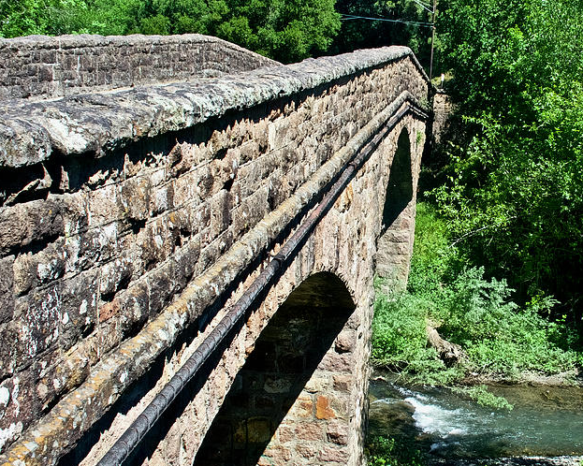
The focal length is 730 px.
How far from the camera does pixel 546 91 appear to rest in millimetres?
11162

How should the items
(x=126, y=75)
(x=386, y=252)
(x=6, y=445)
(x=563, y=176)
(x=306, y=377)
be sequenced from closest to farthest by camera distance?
(x=6, y=445) < (x=306, y=377) < (x=126, y=75) < (x=563, y=176) < (x=386, y=252)

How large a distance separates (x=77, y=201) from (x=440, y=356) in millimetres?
11970

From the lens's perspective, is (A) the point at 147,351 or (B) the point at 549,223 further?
(B) the point at 549,223

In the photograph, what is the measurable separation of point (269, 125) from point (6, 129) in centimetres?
199

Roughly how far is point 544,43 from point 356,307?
6.98m

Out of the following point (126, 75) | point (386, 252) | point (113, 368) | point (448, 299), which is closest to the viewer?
point (113, 368)

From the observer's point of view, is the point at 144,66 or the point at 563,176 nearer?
the point at 144,66

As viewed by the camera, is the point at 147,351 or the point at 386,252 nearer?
the point at 147,351

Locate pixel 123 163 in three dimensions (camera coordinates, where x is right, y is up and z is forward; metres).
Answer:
(-0.50, 0.21, 2.23)

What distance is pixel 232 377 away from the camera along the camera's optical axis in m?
3.24

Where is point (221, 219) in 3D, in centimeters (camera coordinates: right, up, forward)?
(-29, 6, 302)

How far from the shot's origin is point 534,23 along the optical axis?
41.0ft

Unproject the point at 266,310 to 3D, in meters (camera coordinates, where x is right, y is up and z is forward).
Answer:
(-0.12, -0.38, 3.65)

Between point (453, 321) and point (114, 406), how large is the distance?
1227 cm

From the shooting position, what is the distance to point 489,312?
44.9ft

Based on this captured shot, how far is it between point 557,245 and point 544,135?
6.89ft

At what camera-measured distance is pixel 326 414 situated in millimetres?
7111

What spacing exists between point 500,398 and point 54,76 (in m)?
8.27

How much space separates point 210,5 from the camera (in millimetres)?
28516

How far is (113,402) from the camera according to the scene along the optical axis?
2.16m

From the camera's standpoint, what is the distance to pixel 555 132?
11.3m

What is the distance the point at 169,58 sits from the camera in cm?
955
